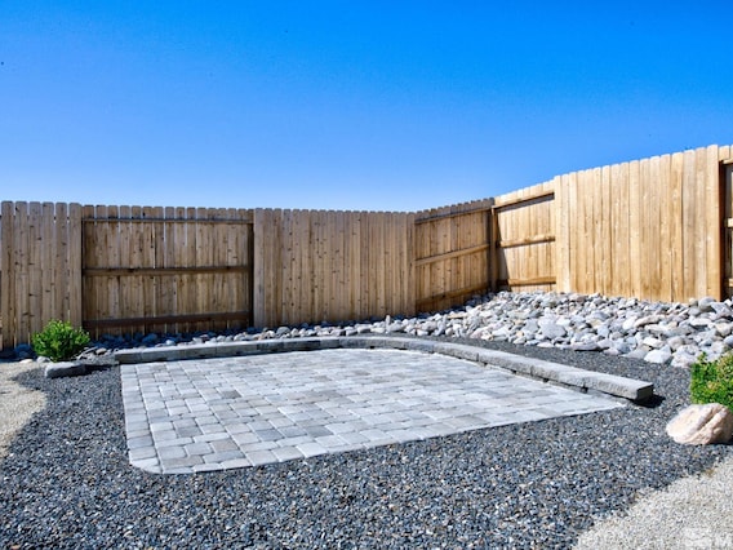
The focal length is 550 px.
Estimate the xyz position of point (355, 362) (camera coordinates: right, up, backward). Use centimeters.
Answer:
(-13, -102, -646)

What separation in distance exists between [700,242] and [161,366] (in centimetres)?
695

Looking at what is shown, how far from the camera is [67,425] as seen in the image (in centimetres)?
378

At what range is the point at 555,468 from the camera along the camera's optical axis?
295 cm

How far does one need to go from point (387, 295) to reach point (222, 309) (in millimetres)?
2859

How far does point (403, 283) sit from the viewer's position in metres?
9.82

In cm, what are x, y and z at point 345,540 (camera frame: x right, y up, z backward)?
(-8, -105, -218)

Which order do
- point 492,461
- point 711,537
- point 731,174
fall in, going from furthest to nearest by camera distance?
point 731,174
point 492,461
point 711,537

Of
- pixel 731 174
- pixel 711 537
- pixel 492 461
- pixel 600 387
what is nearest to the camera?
pixel 711 537

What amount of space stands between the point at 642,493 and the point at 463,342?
496 cm

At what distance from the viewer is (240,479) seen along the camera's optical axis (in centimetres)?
277

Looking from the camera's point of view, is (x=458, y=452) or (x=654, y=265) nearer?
(x=458, y=452)

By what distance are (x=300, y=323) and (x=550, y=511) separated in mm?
6850

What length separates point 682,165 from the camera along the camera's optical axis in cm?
752

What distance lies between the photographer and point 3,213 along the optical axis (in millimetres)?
7229

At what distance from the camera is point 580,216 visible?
9.05 metres

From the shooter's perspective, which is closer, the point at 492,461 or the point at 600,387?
the point at 492,461

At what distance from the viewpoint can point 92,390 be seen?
495 centimetres

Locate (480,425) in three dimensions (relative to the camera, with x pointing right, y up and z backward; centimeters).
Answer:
(77, -101, -374)

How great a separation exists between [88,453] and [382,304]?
6784 mm

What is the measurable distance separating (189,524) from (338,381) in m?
3.05

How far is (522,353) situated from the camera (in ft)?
21.8
